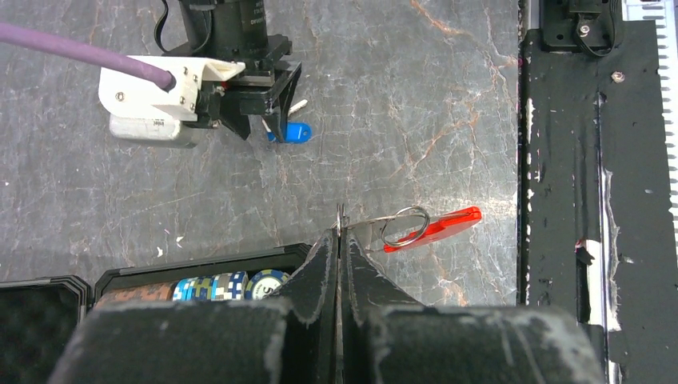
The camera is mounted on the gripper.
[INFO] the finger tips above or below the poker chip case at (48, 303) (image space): above
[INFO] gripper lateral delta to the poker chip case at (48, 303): 10.2 in to the left
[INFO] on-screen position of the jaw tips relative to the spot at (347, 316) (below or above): above
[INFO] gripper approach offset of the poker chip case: 1.5 in
